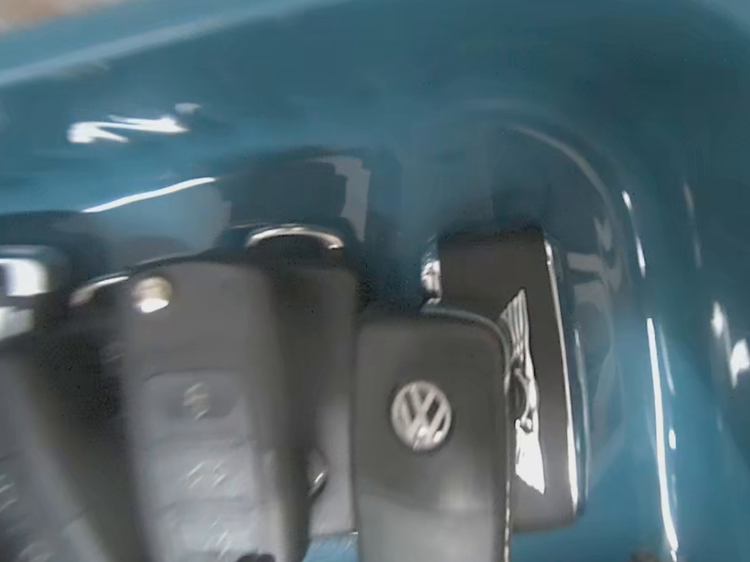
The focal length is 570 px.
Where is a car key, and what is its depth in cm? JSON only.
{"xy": [429, 464], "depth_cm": 11.6}
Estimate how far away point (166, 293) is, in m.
0.11
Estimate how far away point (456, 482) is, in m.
0.12
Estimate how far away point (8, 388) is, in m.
0.11
